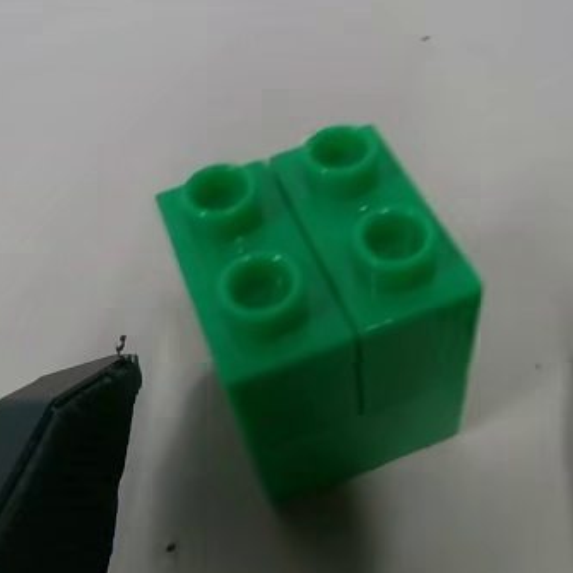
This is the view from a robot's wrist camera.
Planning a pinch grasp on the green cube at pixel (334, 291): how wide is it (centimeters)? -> 3.2
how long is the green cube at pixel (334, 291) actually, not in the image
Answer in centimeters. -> 4.6
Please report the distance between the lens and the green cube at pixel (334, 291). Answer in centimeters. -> 8.0
